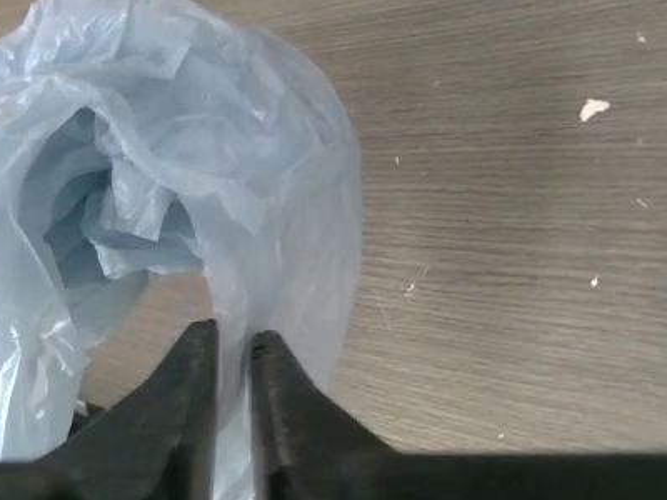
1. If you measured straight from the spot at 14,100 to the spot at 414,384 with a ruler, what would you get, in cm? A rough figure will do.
24 cm.
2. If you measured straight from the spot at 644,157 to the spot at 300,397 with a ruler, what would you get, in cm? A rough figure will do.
20 cm.
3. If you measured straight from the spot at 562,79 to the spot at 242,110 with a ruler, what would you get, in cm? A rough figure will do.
16 cm.
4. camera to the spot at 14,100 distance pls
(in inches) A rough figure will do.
5 in.
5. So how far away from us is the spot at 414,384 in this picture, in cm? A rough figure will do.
33 cm.
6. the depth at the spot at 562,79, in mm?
277 mm.
